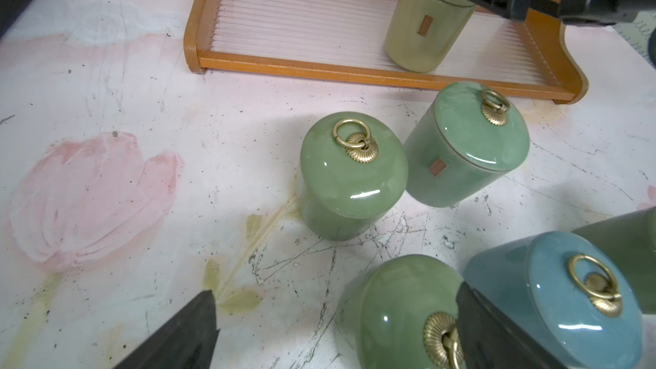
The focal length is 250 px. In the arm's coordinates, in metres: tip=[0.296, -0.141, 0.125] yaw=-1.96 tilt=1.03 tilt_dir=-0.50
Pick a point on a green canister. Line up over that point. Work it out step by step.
Green canister: at (395, 317)
Where the gripper would land: (311, 315)
Error right in the image ≈ 0.034 m
Error up in the image ≈ -0.003 m
Image right, in the arm's axes = (cos(yaw), sin(yaw)) = (cos(-1.96), sin(-1.96)) = (-0.379, -0.925)
Image up, in the arm's axes = (-sin(yaw), cos(yaw)) = (0.925, -0.379)
Move = error right × image right + error up × image up = 0.034 × (-0.379, -0.925) + (-0.003) × (0.925, -0.379) = (-0.016, -0.030) m
Target = tip + move = (0.296, -0.141) + (-0.016, -0.030) = (0.280, -0.171) m
Length of the move = √((-0.016)² + (-0.030)²) = 0.034 m
Lined up before moving (within 0.02 m)? 0.034 ≥ 0.02, so no
